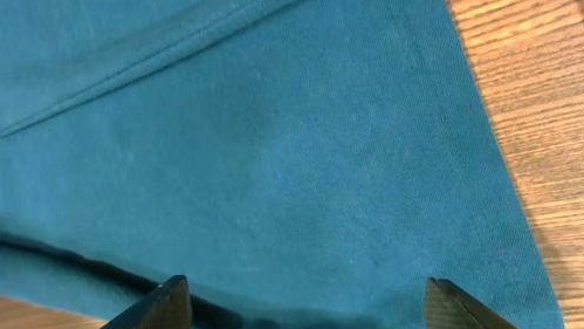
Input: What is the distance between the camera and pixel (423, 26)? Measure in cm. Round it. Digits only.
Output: 16
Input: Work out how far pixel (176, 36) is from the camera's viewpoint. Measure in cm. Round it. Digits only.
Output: 21
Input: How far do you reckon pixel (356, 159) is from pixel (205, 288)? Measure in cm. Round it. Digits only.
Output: 13
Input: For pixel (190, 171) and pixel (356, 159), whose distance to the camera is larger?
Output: pixel (190, 171)
